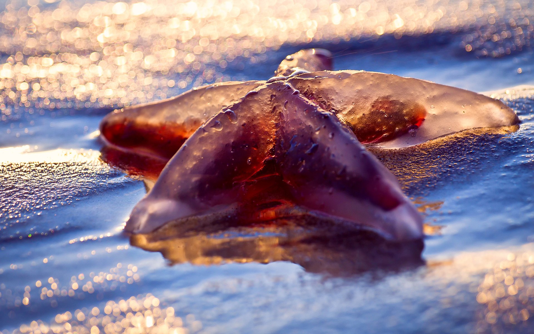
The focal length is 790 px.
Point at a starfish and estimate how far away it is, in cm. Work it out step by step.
Location: (293, 145)
Edge pixels: (110, 145), (517, 120)
Apparent size = √((517 - 110)² + (145 - 120)²) = 408 px
Actual size ≈ 11.5 cm
Depth = focal length × actual size / apparent size = 790 × 11.5 / 408 = 22.3 cm
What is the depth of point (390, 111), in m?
0.243
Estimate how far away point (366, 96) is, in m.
0.240
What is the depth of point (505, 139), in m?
0.246
